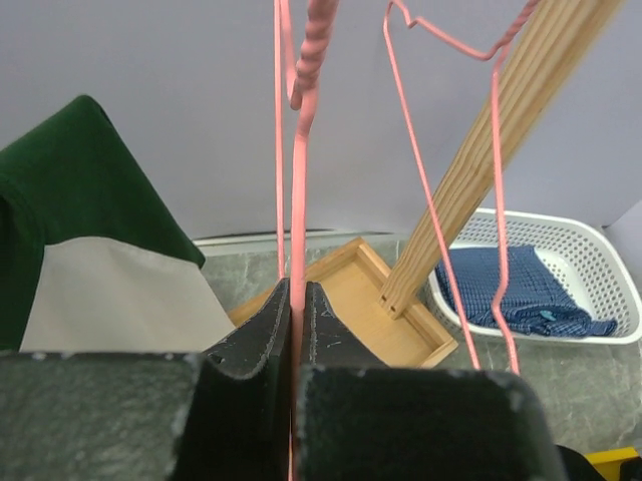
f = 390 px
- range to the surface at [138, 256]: 33 centimetres
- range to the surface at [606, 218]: 85 centimetres
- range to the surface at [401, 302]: 61 centimetres
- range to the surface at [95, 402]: 3 centimetres
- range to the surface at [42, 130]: 22 centimetres
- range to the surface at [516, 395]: 3 centimetres
